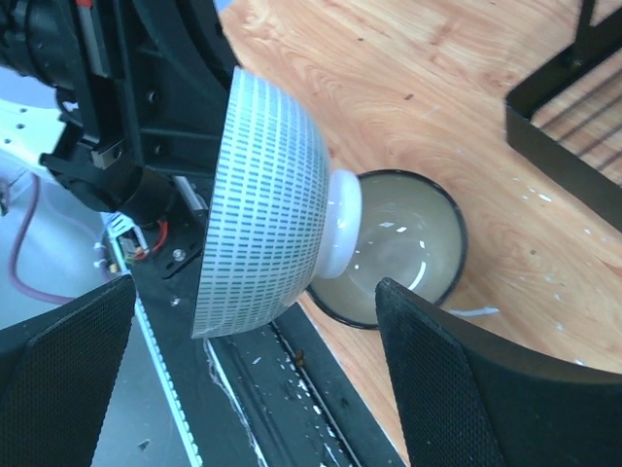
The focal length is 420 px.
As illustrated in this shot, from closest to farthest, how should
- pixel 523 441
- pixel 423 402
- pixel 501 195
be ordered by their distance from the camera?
pixel 523 441
pixel 423 402
pixel 501 195

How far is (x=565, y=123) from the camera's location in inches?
14.21

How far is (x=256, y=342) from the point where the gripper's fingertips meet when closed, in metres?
0.259

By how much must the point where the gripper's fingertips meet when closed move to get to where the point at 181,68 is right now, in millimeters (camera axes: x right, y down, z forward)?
(-36, -91, 29)

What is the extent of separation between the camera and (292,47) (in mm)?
529

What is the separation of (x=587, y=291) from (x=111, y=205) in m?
0.415

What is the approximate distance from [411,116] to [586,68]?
0.457 ft

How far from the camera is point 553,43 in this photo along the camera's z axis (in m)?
0.393

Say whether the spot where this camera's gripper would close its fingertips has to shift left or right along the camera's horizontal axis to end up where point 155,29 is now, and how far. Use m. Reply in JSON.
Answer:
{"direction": "left", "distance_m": 0.044}

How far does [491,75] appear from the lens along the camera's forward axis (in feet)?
1.325

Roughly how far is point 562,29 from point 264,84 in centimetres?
36.5

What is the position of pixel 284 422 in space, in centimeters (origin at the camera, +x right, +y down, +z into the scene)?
(-2.3, 16.0, 35.3)

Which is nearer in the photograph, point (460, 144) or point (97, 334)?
point (97, 334)

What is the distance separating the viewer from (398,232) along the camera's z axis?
1.166 feet

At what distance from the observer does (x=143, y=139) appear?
0.203 meters

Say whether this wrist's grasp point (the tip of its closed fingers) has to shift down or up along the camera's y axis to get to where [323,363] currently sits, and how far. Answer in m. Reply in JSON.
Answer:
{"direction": "down", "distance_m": 0.093}

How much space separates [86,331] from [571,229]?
33.9cm

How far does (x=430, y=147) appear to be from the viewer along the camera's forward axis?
1.313ft

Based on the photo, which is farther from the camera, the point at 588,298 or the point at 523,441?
the point at 588,298

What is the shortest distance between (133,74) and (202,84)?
0.105 ft

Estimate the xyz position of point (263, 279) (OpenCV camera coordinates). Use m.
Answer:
(-0.016, 0.015, 0.137)

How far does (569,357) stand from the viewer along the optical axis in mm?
299

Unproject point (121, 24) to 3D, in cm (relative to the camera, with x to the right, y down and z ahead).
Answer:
(-7.8, -8.7, 16.5)

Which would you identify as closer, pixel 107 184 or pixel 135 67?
pixel 135 67

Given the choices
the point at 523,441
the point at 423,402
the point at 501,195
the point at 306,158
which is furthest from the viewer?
the point at 501,195

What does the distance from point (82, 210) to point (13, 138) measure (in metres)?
0.223

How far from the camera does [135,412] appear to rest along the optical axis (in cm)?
40.9
